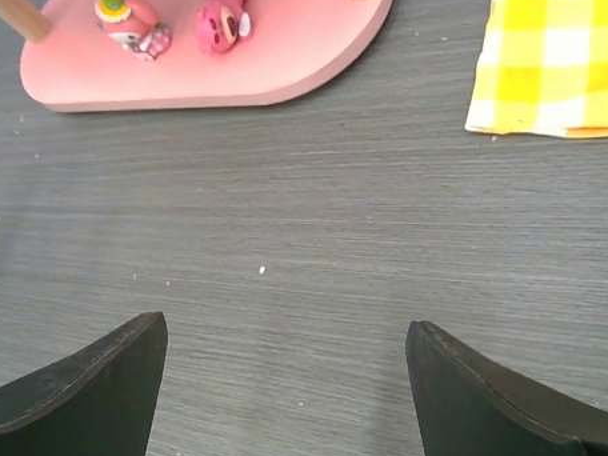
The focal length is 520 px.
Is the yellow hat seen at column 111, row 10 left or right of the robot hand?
Looks like left.
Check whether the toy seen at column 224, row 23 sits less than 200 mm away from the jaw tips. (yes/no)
no
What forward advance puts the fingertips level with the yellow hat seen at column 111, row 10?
I'd say 12.7 in.
